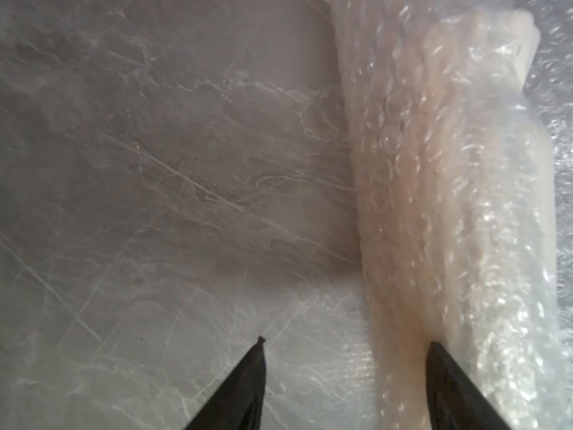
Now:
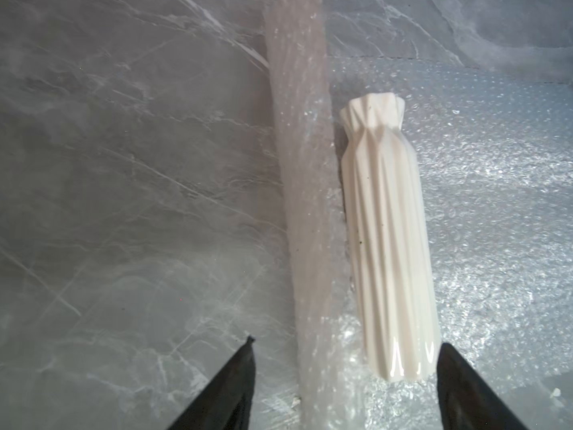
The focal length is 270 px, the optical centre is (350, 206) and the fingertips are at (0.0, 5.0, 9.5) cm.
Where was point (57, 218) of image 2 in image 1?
[67, 225]
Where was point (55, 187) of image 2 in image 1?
[60, 187]
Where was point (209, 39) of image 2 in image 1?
out of view
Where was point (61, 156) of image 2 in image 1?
[62, 148]
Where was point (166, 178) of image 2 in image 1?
[178, 175]
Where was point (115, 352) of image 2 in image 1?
[137, 386]
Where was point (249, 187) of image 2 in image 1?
[284, 187]
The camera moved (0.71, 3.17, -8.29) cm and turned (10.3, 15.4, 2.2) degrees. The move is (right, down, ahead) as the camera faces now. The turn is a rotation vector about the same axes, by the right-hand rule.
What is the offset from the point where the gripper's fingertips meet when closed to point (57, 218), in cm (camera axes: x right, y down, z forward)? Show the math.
In image 1: (67, 225)
Lens distortion: small
With the camera's turn undone = (67, 225) rotated by (-10.3, -15.4, -2.2) degrees = (-171, 315)
Disparity in x = -171 - 57 = -228 px
Pixels from centre = -171 - 350 = -521 px
Depth = (focal length × move right - pixels from centre × move ahead) / disparity = (270 × 0.71 - (-521) × (-8.29)) / (-228) = (191.7 - 4319.09) / (-228) = -4127.39 / (-228) = 18.1 cm
Right of the camera = (x - centre x) × depth / focal length = (57 - 350) × 18.1 / 270 = -19.6 cm
Down from the camera = (y - centre y) × depth / focal length = (218 - 206) × 18.1 / 270 = 0.8 cm
Offset = (right, down, depth) - fingertips = (-19.6, 0.8, 18.1) - (0.0, 5.0, 9.5) = (-19.6, -4.2, 8.6) cm
Is that point where the fingertips would close? no
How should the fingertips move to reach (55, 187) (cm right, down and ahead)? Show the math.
In image 1: (60, 187)
Lens distortion: small
With the camera's turn undone = (60, 187) rotated by (-10.3, -15.4, -2.2) degrees = (-172, 257)
Disparity in x = -172 - 55 = -227 px
Pixels from centre = -172 - 350 = -522 px
Depth = (focal length × move right - pixels from centre × move ahead) / disparity = (270 × 0.71 - (-522) × (-8.29)) / (-227) = (191.7 - 4327.38) / (-227) = -4135.68 / (-227) = 18.2 cm
Right of the camera = (x - centre x) × depth / focal length = (55 - 350) × 18.2 / 270 = -19.9 cm
Down from the camera = (y - centre y) × depth / focal length = (187 - 206) × 18.2 / 270 = -1.3 cm
Offset = (right, down, depth) - fingertips = (-19.9, -1.3, 18.2) - (0.0, 5.0, 9.5) = (-19.9, -6.3, 8.7) cm
Is that point where the fingertips would close? no
